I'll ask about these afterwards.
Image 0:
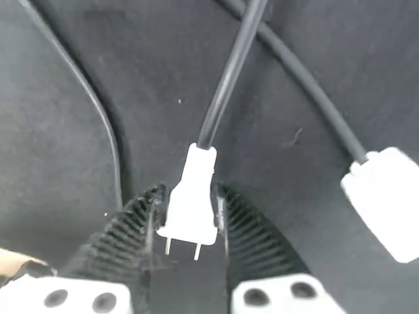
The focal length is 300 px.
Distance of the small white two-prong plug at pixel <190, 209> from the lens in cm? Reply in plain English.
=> As far as I can tell, the small white two-prong plug at pixel <190, 209> is 11.7 centimetres from the camera.
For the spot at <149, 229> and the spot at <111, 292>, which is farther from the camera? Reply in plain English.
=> Between the spot at <149, 229> and the spot at <111, 292>, the greater distance from the camera belongs to the spot at <149, 229>.
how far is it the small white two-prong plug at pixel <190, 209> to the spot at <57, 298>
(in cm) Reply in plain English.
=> The straight-line distance between the small white two-prong plug at pixel <190, 209> and the spot at <57, 298> is 5.5 centimetres.
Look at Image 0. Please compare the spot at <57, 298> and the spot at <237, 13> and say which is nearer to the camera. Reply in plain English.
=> Depth-wise, of the spot at <57, 298> and the spot at <237, 13>, the nearer is the spot at <57, 298>.
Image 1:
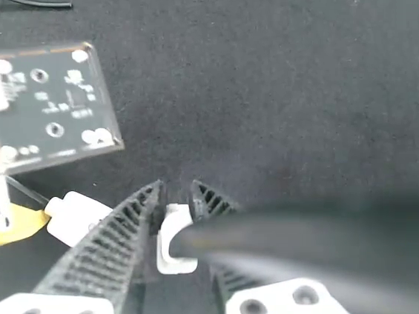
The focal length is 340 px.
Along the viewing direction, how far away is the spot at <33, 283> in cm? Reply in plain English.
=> The distance between the camera and the spot at <33, 283> comes out to 20.4 centimetres.
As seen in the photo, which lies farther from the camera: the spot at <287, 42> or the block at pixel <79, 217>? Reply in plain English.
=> Between the spot at <287, 42> and the block at pixel <79, 217>, the more distant from the lens is the spot at <287, 42>.
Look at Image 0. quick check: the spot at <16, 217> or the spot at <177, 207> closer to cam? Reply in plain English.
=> Between the spot at <177, 207> and the spot at <16, 217>, the nearer to the camera turns out to be the spot at <177, 207>.
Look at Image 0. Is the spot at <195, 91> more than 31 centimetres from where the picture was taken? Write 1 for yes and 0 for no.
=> 0
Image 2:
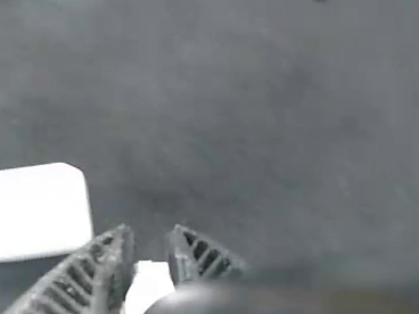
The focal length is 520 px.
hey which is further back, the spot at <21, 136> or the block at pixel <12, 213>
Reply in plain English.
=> When the spot at <21, 136> and the block at pixel <12, 213> are compared by camera distance, the farther is the spot at <21, 136>.
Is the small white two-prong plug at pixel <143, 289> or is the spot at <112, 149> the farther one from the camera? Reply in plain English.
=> Between the small white two-prong plug at pixel <143, 289> and the spot at <112, 149>, the more distant from the lens is the spot at <112, 149>.
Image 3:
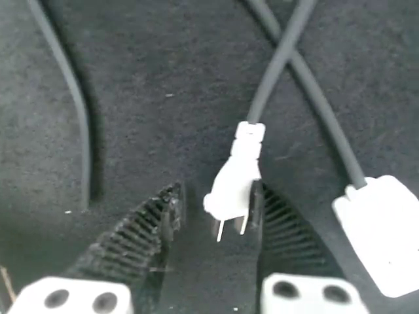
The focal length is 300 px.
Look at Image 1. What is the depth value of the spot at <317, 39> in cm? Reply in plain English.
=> The spot at <317, 39> lies at roughly 26.2 centimetres from the camera.
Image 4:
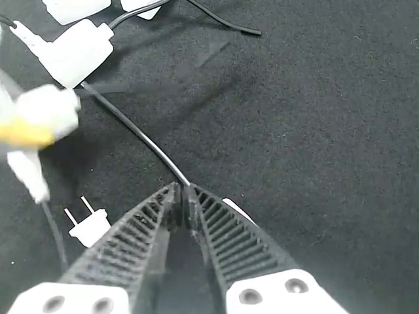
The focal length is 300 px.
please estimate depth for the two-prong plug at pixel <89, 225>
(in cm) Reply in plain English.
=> Along the camera's viewing axis, the two-prong plug at pixel <89, 225> is 19.7 centimetres out.
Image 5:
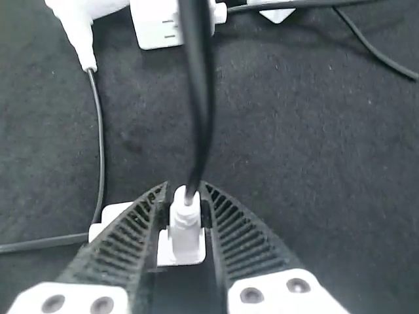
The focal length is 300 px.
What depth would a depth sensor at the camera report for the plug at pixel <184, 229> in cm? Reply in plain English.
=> The photo places the plug at pixel <184, 229> at a depth of 11.6 centimetres.
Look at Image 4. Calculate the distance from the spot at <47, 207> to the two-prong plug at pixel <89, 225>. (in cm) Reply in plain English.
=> The spot at <47, 207> and the two-prong plug at pixel <89, 225> are 3.3 centimetres apart.
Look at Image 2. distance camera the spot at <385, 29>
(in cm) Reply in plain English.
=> The distance between the camera and the spot at <385, 29> comes out to 25.4 centimetres.
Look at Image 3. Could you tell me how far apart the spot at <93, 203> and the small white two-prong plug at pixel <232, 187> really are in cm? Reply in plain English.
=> The vector from the spot at <93, 203> to the small white two-prong plug at pixel <232, 187> has a length of 6.6 centimetres.
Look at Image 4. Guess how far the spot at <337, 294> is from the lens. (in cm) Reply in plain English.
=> In camera coordinates, the spot at <337, 294> has a depth of 18.6 centimetres.
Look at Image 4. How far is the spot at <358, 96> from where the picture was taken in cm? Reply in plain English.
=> The camera is separated from the spot at <358, 96> by 23.2 centimetres.
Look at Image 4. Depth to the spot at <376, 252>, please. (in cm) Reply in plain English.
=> The distance between the camera and the spot at <376, 252> comes out to 19.4 centimetres.
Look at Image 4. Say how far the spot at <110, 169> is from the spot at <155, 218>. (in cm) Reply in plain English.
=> Straight-line distance, the spot at <110, 169> to the spot at <155, 218>: 11.3 centimetres.
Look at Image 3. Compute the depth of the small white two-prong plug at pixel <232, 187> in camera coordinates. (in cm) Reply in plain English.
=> The small white two-prong plug at pixel <232, 187> is at a depth of 11.9 centimetres.
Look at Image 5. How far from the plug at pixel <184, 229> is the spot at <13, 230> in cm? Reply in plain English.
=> The vector from the spot at <13, 230> to the plug at pixel <184, 229> has a length of 10.0 centimetres.
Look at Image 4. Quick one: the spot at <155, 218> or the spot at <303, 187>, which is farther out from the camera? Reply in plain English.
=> Of the spot at <303, 187> and the spot at <155, 218>, the one with the larger depth is the spot at <303, 187>.
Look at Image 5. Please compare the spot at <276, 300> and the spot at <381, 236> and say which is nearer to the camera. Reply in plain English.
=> Between the spot at <381, 236> and the spot at <276, 300>, the nearer to the camera turns out to be the spot at <276, 300>.
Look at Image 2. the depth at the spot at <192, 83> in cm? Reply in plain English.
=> The distance between the lens and the spot at <192, 83> is 22.9 centimetres.
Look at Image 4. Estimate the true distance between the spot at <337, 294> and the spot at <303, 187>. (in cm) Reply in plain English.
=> The estimated distance from the spot at <303, 187> to the spot at <337, 294> is 6.9 centimetres.
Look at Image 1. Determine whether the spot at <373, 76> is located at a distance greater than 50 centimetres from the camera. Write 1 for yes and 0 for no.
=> 0
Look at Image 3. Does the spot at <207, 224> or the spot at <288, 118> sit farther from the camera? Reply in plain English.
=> Seen from the camera, of the spot at <207, 224> and the spot at <288, 118> the further one is the spot at <207, 224>.
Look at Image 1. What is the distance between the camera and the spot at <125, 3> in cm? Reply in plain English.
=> Relative to the camera, the spot at <125, 3> sits at a depth of 25.2 centimetres.
